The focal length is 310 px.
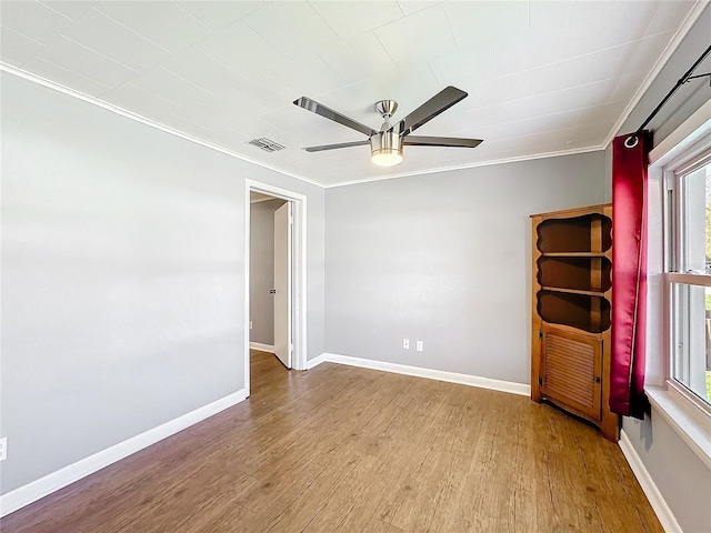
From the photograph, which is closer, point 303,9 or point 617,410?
point 303,9

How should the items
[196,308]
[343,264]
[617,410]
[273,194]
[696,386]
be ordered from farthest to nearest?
1. [343,264]
2. [273,194]
3. [196,308]
4. [617,410]
5. [696,386]

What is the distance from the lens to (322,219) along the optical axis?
4.38 meters

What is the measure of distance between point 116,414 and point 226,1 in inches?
102

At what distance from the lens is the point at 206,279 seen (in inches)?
110

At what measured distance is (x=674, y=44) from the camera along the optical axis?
1.51 m

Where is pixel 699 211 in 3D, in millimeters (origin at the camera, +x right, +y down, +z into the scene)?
(1794, -287, 1629)

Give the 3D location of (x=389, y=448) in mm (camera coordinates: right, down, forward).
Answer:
(255, 1369, 2354)

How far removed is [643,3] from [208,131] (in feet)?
8.91

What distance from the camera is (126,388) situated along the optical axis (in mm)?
2234

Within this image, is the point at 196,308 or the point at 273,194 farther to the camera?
the point at 273,194

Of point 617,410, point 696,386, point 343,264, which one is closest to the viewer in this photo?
point 696,386

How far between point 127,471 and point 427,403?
8.01ft

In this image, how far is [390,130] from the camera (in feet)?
6.19

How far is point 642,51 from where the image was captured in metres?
1.59

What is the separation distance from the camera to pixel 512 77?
1811 millimetres

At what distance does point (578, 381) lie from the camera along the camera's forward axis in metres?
2.64

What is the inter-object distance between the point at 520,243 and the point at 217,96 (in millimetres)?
3002

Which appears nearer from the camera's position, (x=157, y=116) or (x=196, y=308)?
(x=157, y=116)

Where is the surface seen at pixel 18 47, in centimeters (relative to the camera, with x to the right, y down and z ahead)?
(-169, -110, 156)

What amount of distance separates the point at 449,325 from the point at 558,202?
1.69m

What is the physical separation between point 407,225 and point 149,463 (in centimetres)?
325

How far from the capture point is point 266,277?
4.86m
